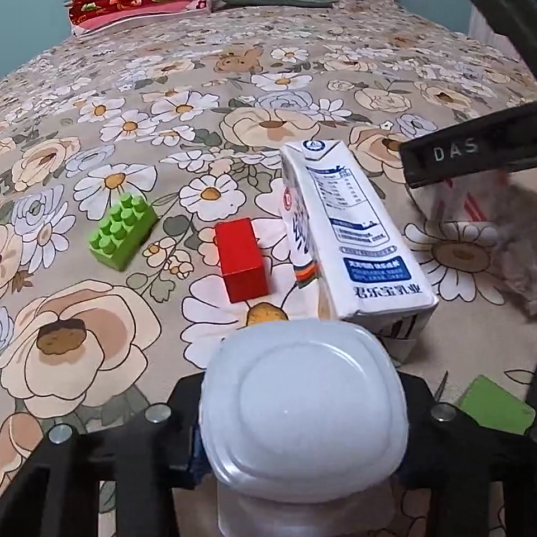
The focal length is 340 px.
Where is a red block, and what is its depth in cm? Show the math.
Position in the image: (241, 261)
Opposite edges: (219, 265), (262, 255)
Apparent size = sqrt((262 - 219)^2 + (265 - 255)^2) = 44 px
Physical size: about 2.1 cm
Distance = focal length * physical size / apparent size = 340 * 2.1 / 44 = 16.2 cm
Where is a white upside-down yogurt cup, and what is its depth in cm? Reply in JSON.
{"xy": [303, 423], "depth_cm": 6.9}
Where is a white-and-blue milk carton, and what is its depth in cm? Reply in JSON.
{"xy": [348, 239], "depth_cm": 12.8}
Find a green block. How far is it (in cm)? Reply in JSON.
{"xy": [495, 403], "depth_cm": 10.4}
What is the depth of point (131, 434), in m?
0.067
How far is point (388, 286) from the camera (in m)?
0.113
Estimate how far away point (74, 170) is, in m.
0.239
